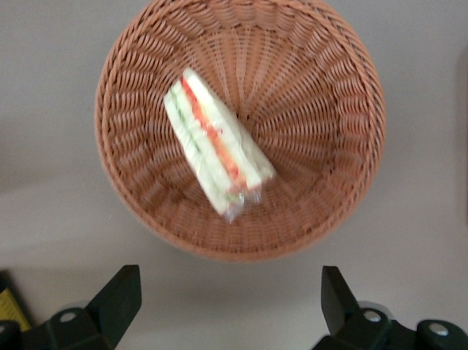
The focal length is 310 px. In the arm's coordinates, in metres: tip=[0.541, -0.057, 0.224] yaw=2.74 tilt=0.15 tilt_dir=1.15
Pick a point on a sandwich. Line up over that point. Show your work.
Sandwich: pixel (216, 154)
Where the gripper would land: (241, 197)
Offset right in the image ≈ -0.021 m
Offset up in the image ≈ 0.031 m
Image right, in the arm's axes = (cos(yaw), sin(yaw)) = (cos(2.74), sin(2.74)) = (-0.920, 0.391)
Image up, in the arm's axes = (-sin(yaw), cos(yaw)) = (-0.391, -0.920)
Move = offset right × image right + offset up × image up = -0.021 × (-0.920, 0.391) + 0.031 × (-0.391, -0.920) = (0.007, -0.037) m
Target = tip + move = (0.541, -0.057) + (0.007, -0.037) = (0.548, -0.094) m
Length of the move = √(0.007² + (-0.037)²) = 0.038 m
Lined up already (within 0.02 m)? 0.038 ≥ 0.02, so no
